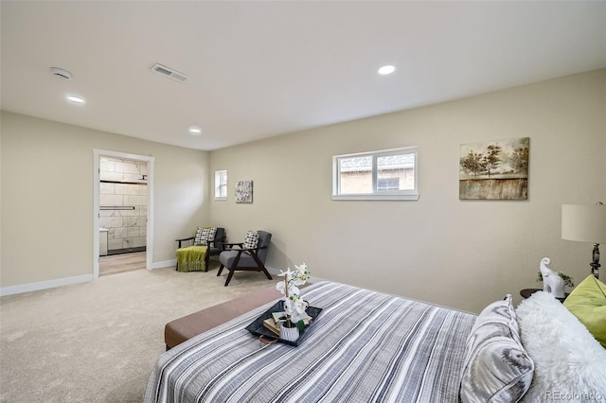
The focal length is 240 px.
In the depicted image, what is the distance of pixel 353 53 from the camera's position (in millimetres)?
2025

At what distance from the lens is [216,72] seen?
2336mm

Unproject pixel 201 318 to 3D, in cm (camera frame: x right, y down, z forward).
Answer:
(-74, 85, 176)

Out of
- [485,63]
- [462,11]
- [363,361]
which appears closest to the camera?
[363,361]

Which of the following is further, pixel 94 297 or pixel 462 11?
pixel 94 297

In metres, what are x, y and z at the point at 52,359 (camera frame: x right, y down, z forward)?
(-2.10, 1.33, 2.04)

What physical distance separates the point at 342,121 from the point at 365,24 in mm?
2060

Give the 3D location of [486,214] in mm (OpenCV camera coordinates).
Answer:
(2043, 143, 2707)

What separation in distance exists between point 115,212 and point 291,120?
6.16 meters

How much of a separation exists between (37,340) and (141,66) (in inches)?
110

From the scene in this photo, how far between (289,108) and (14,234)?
4.39 meters

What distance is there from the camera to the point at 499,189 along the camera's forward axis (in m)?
2.62

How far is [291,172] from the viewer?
441 centimetres

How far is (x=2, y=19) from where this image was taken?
5.47 ft

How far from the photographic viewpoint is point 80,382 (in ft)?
5.88

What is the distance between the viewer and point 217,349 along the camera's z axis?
1245 mm

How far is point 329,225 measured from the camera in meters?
3.93

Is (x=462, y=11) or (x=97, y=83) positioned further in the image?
(x=97, y=83)

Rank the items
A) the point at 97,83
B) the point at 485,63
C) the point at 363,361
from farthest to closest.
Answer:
the point at 97,83 > the point at 485,63 > the point at 363,361

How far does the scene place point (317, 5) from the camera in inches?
60.4

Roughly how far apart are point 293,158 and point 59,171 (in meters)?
3.77

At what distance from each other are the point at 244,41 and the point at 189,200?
454cm

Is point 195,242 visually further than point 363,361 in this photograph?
Yes
